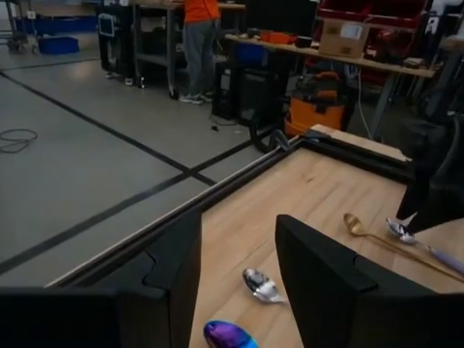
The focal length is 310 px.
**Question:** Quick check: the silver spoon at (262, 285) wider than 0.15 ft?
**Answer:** No.

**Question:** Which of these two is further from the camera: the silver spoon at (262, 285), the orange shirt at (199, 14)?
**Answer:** My answer is the orange shirt.

